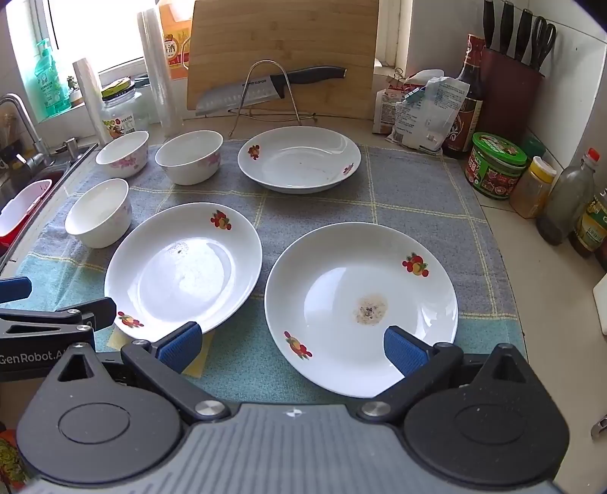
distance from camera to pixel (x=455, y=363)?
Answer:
~70 millimetres
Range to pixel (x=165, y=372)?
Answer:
~65 millimetres
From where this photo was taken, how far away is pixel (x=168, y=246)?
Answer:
~312 millimetres
